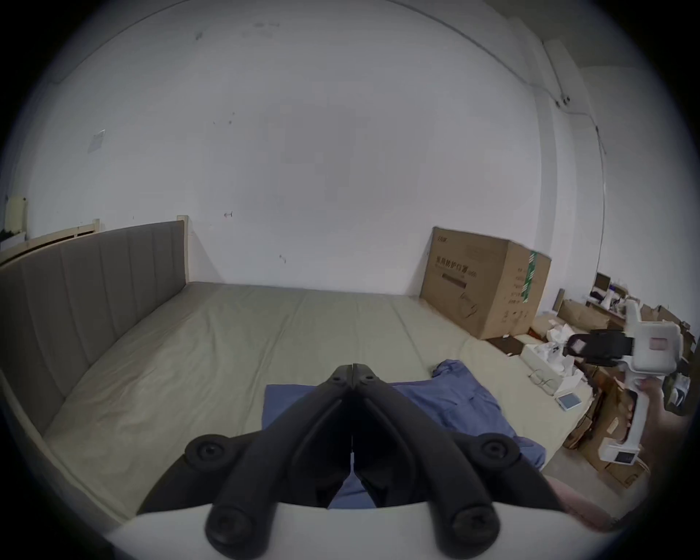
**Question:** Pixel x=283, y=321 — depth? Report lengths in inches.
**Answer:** 30.6 in

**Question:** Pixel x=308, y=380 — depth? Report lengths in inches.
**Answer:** 19.5 in

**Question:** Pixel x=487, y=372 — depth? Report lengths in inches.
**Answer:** 23.5 in

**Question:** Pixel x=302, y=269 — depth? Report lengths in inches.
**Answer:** 45.7 in

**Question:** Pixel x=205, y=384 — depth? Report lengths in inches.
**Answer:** 15.2 in

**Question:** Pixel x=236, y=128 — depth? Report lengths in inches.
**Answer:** 32.6 in

